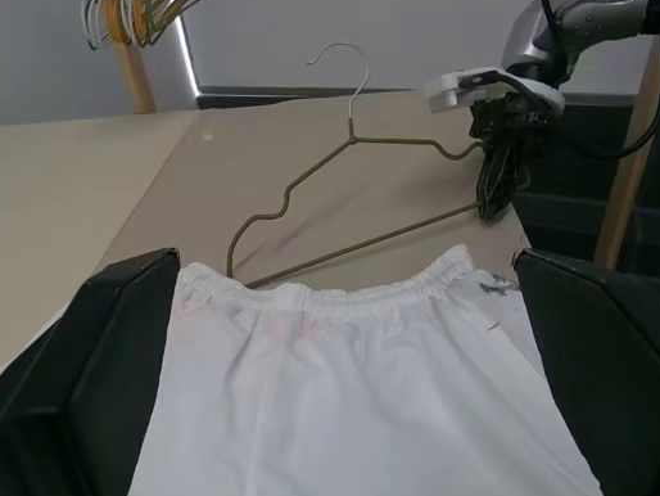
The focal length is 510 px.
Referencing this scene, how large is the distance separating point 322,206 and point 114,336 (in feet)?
1.43

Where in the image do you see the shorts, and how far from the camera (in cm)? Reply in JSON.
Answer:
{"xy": [337, 405], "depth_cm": 29.6}

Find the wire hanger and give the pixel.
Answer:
(337, 185)

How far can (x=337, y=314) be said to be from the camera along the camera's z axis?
1.177ft

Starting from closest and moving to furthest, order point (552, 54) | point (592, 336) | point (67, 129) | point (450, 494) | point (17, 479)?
point (17, 479) < point (592, 336) < point (450, 494) < point (552, 54) < point (67, 129)

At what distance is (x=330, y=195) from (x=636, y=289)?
0.45m

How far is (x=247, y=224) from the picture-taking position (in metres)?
0.49

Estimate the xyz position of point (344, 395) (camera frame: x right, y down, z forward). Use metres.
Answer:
(0.008, 0.087, 0.302)

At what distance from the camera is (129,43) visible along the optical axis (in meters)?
0.63

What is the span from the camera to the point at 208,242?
0.47m

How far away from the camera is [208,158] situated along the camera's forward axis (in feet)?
2.04

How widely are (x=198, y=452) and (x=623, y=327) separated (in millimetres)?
253

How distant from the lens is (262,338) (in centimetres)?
33.4

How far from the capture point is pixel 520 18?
1.528ft

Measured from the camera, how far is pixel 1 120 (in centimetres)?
82.4

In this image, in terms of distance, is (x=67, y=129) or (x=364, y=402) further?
(x=67, y=129)

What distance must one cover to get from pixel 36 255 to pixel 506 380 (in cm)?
43.5

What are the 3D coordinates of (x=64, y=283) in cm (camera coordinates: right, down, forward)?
(-23.7, 3.2, 43.4)

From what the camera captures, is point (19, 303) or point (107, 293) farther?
point (19, 303)
